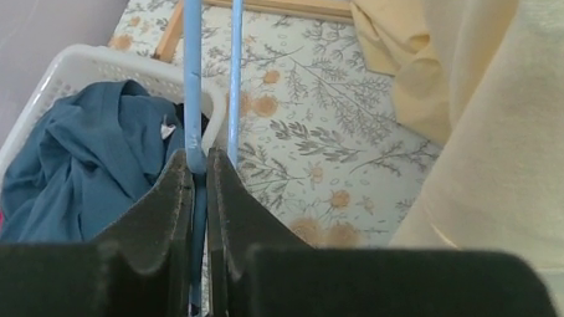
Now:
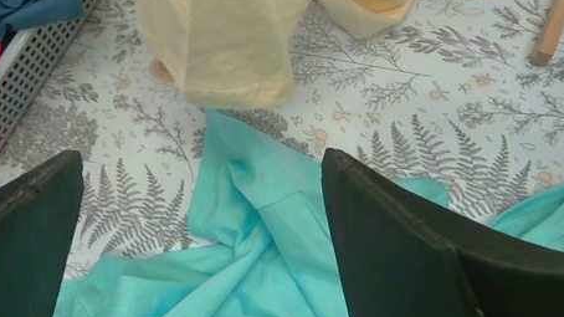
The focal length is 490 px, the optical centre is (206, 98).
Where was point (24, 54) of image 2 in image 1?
hidden
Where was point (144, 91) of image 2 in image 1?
hidden
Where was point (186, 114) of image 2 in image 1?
hidden
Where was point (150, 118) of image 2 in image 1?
hidden
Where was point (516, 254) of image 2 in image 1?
on the gripper
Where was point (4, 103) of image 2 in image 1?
hidden
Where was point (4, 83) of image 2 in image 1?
hidden
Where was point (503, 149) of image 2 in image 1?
out of view
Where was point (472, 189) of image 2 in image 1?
out of view
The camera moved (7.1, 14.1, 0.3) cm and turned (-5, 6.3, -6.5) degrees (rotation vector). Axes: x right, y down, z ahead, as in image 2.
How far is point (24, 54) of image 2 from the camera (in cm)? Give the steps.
Match in image 1: hidden, so can't triangulate
Depth by eye ≈ 48.4 cm
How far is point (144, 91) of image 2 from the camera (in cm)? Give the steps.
Match in image 1: hidden, so can't triangulate
Depth by eye ≈ 52.4 cm
